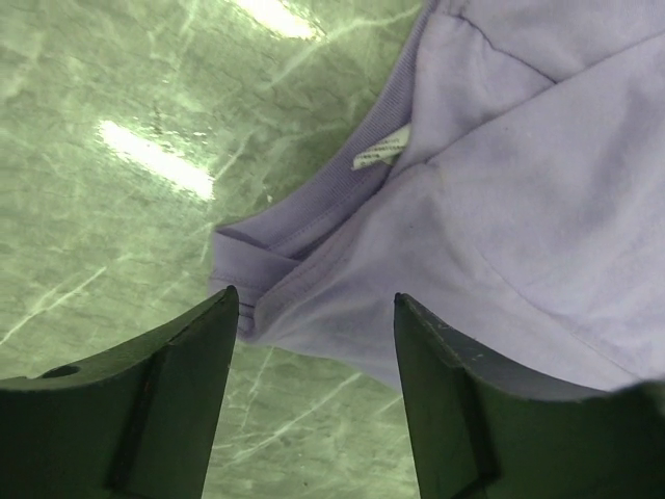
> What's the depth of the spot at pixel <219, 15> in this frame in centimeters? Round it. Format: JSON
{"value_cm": 15}
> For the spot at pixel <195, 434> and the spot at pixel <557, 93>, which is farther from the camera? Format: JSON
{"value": "spot at pixel <557, 93>"}
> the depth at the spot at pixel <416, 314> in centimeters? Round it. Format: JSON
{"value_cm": 12}
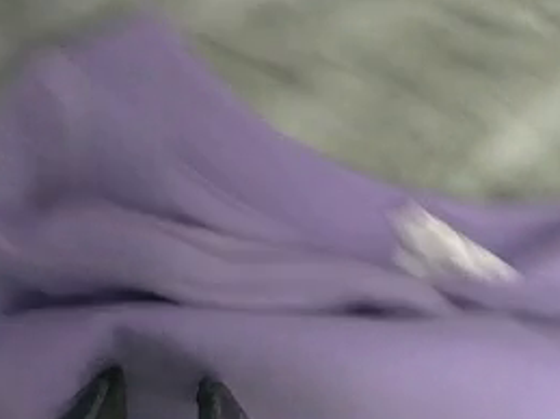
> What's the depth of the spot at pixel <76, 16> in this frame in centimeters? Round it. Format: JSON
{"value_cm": 14}
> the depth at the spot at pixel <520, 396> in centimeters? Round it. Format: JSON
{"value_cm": 21}
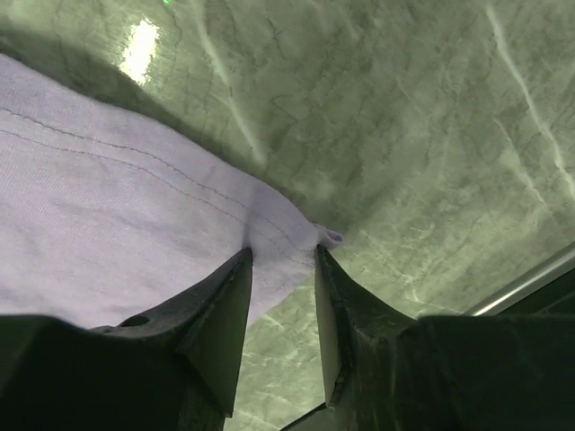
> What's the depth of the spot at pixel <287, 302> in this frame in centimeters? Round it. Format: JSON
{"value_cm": 17}
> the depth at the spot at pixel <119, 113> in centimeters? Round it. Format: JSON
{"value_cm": 10}
